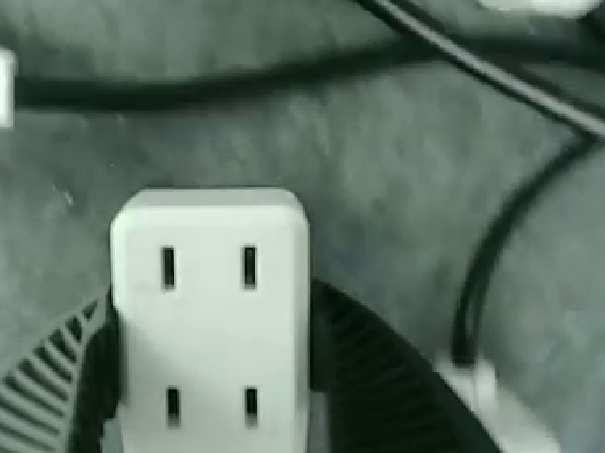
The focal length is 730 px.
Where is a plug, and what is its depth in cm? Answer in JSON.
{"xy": [210, 263], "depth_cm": 10.9}
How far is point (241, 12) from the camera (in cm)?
13.2
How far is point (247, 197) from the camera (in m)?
0.112
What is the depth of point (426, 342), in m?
0.143
